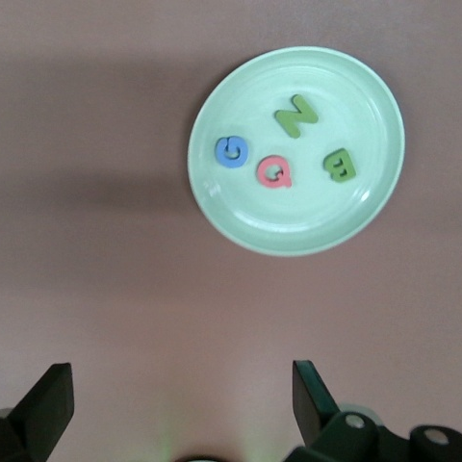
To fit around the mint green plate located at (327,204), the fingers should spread 20.3 centimetres.
